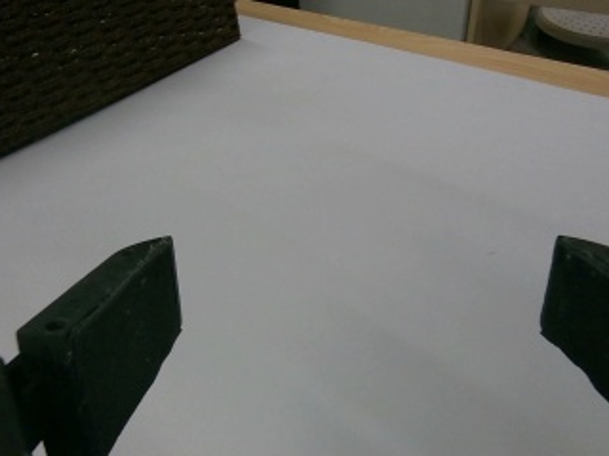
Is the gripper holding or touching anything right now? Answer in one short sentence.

No, its jaws are open with nothing between them.

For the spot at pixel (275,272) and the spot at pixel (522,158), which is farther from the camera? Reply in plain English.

The farther one is the spot at pixel (522,158).

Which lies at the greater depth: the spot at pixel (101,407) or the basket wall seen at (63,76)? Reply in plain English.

the basket wall seen at (63,76)

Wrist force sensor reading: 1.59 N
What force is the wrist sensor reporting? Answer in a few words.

1.59 N

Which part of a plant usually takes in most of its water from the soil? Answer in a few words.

The roots

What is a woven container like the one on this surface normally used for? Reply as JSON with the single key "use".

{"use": "storing or carrying small items"}

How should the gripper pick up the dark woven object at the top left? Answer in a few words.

Grip its top edge gently

